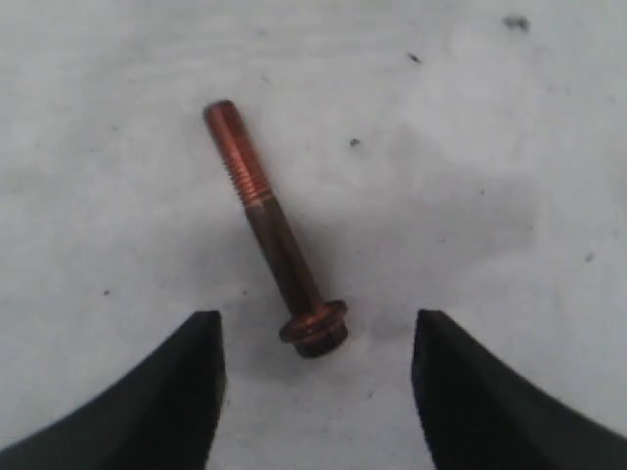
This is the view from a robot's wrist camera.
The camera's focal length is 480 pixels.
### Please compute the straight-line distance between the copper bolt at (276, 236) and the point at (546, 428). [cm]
In the real scene, the copper bolt at (276, 236) and the point at (546, 428) are separated by 7.9 cm, point to point.

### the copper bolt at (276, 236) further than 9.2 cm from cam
Yes

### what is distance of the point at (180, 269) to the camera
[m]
From the lens, the point at (180, 269) is about 0.135 m away.

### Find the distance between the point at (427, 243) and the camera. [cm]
The point at (427, 243) appears at a camera distance of 14.9 cm.

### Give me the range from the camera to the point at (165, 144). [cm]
The point at (165, 144) has a depth from the camera of 13.2 cm.

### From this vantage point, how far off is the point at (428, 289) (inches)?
Seen from the camera, the point at (428, 289) lies at a depth of 5.9 in.

